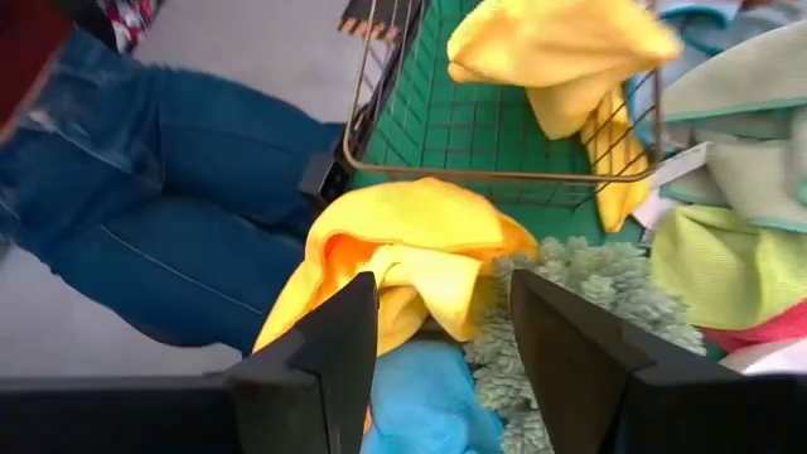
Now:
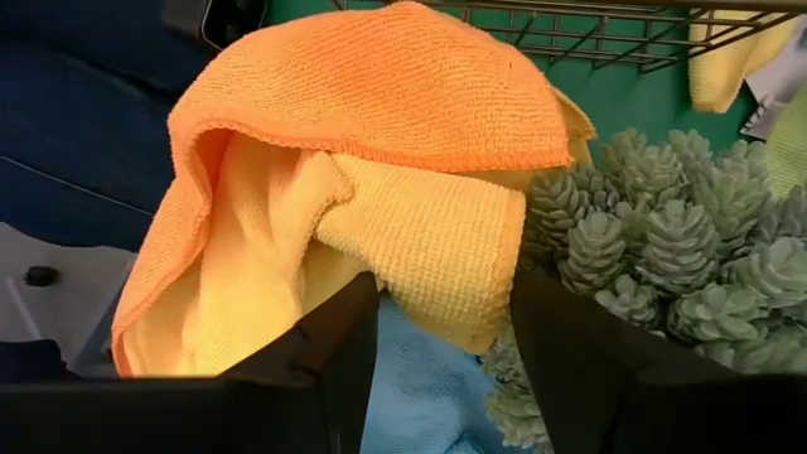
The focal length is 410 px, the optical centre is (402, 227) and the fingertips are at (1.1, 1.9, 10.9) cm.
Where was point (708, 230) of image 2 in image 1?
[570, 275]
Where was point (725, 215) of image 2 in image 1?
[578, 270]
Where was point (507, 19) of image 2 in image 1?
[489, 184]
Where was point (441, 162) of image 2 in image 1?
[443, 247]
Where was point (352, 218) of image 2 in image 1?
[402, 271]
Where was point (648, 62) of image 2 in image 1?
[574, 206]
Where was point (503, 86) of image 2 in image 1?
[470, 213]
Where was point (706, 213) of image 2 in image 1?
[571, 269]
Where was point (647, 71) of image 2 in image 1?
[575, 211]
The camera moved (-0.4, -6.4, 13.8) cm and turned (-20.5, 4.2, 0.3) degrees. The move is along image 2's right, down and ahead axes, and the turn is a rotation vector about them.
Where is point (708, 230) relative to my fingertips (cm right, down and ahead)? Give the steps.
Match in image 1: (570, 275)
Lens distortion: small
Without the rotation = (570, 275) rotated by (20.5, -4.2, -0.3) degrees = (539, 126)
Disparity in x = 539 − 708 = -169 px
Pixels from centre = 539 − 402 = 137 px
Depth = (focal length × move right − pixels from centre × move ahead) / disparity = (410 × (-0.4) − 137 × 13.8) / (-169) = (-164 − 1890.6) / (-169) = -2054.6 / (-169) = 12.2 cm
Right of the camera = (x − centre x) × depth / focal length = (708 − 402) × 12.2 / 410 = 9.1 cm
Down from the camera = (y − centre y) × depth / focal length = (230 − 227) × 12.2 / 410 = 0.1 cm
Offset = (right, down, depth) − fingertips = (9.1, 0.1, 12.2) − (1.1, 1.9, 10.9) = (8.0, -1.8, 1.3) cm
Between the fingers? no
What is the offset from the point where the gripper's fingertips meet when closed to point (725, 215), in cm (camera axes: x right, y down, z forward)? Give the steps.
Match in image 1: (578, 270)
Lens distortion: small
Without the rotation = (578, 270) rotated by (20.5, -4.2, -0.3) degrees = (547, 121)
Disparity in x = 547 − 725 = -178 px
Pixels from centre = 547 − 402 = 145 px
Depth = (focal length × move right − pixels from centre × move ahead) / disparity = (410 × (-0.4) − 145 × 13.8) / (-178) = (-164 − 2001) / (-178) = -2165 / (-178) = 12.2 cm
Right of the camera ≈ 9.8 cm
Down from the camera ≈ -0.4 cm
Offset = (right, down, depth) − fingertips = (9.8, -0.4, 12.2) − (1.1, 1.9, 10.9) = (8.7, -2.3, 1.3) cm
Between the fingers? no
